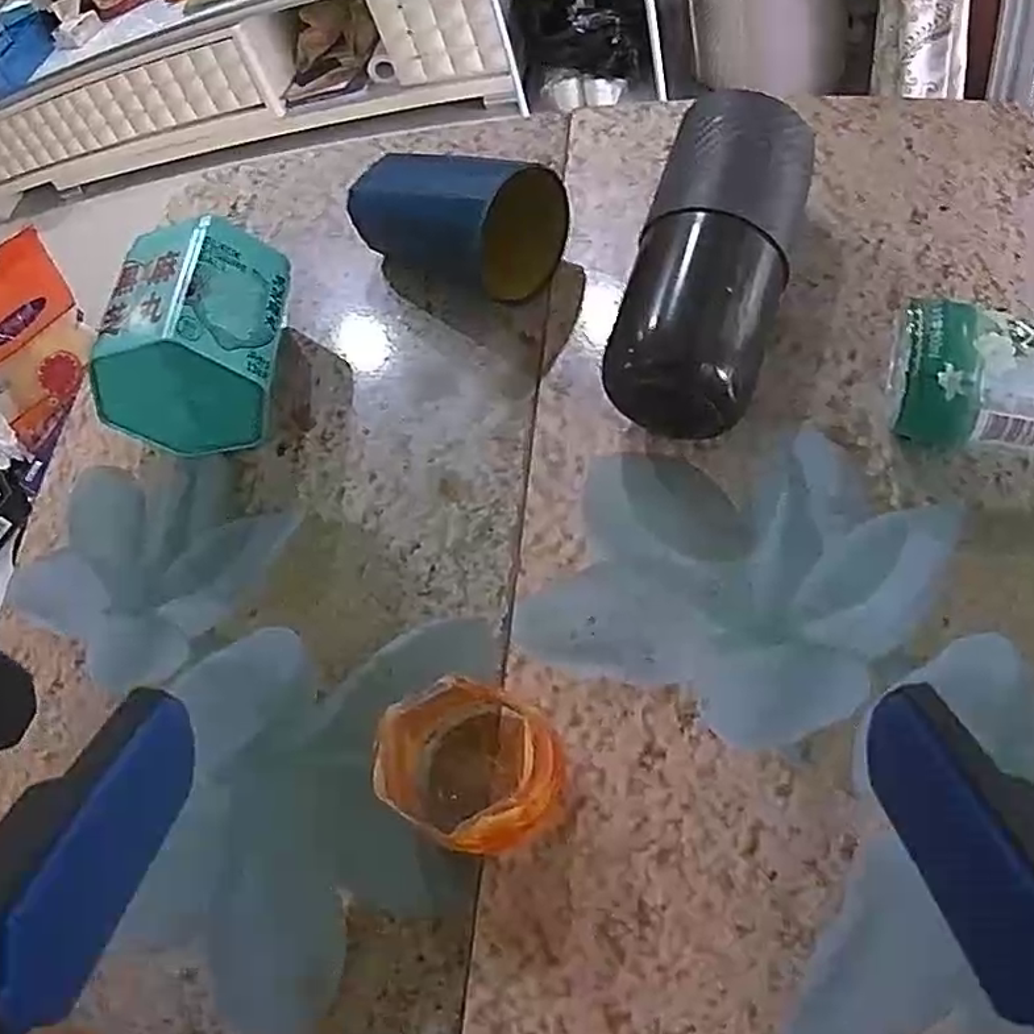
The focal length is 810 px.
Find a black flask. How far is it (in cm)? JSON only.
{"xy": [727, 208], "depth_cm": 34.6}
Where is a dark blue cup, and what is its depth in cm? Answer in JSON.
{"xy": [486, 227], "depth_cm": 38.5}
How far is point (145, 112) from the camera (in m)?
1.836
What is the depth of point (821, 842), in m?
0.275
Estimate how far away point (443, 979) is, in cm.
27.5
